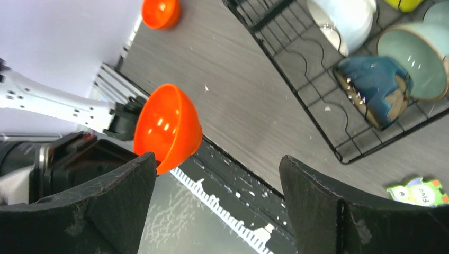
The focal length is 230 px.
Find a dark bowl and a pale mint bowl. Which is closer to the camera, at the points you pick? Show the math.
Dark bowl: pixel (373, 90), depth: about 29.7 cm
Pale mint bowl: pixel (418, 59), depth: about 33.3 cm
Comparison: 29.7 < 33.3
Answer: dark bowl
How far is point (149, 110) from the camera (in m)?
0.311
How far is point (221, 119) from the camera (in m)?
0.546
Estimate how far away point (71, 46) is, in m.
0.660
